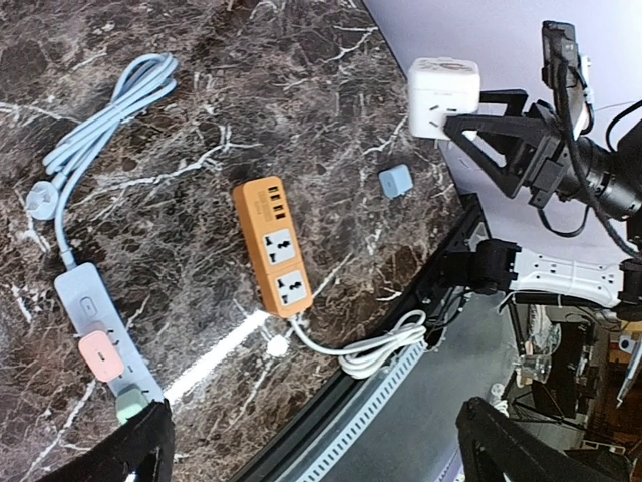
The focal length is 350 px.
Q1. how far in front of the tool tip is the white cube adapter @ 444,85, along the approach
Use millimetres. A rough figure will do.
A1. 198 millimetres

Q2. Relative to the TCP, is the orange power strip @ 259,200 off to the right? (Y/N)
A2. N

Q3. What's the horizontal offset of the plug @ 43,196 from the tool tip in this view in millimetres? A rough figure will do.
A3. left: 251 millimetres

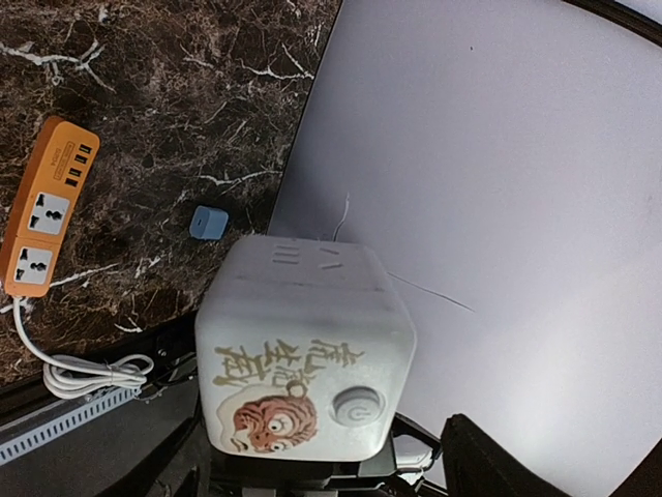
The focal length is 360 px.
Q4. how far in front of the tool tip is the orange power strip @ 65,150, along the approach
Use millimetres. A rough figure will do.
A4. 181 millimetres

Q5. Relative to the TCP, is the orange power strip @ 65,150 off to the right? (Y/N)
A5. N

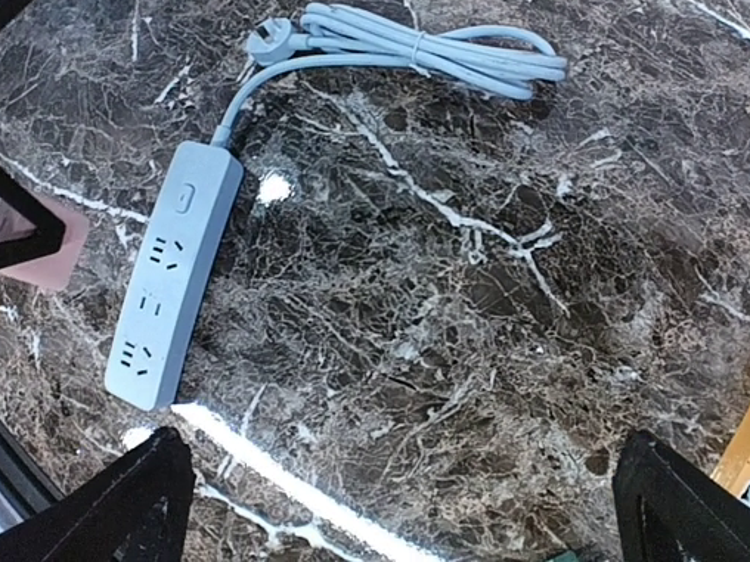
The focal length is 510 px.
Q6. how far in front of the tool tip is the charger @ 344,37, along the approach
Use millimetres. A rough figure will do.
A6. 270 millimetres

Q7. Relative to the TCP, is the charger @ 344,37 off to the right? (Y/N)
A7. N

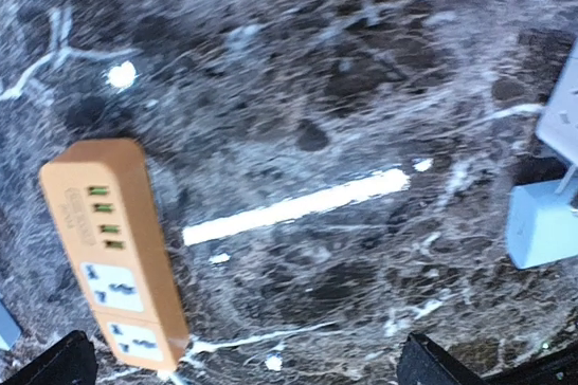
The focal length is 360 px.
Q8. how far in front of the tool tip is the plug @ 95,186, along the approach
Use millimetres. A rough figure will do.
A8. 81 millimetres

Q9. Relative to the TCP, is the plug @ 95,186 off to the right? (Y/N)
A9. N

